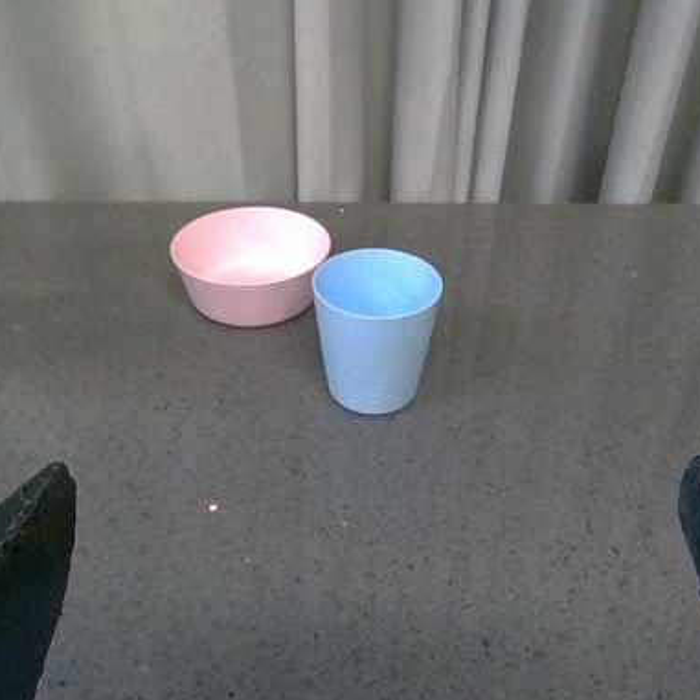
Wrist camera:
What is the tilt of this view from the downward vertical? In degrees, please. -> 54°
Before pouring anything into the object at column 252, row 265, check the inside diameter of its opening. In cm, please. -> 11.4 centimetres
